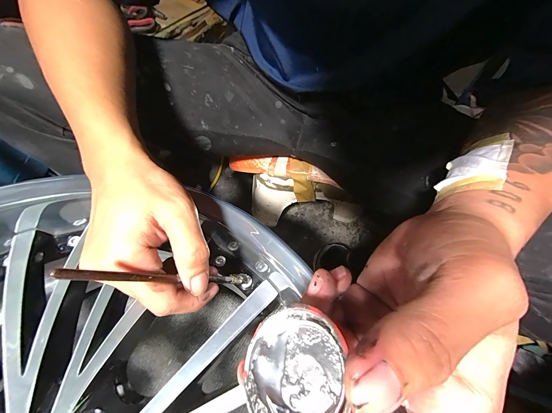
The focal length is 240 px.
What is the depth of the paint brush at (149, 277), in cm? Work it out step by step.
Opposite edges: (51, 274), (248, 280)
Physical span across the line of sight: about 14.5 cm
Span in the image = sqrt((248 - 51)^2 + (280 - 274)^2) = 197 px
Depth = focal length * physical span / span in the image = 240 * 14.5 / 197 = 17.7 cm
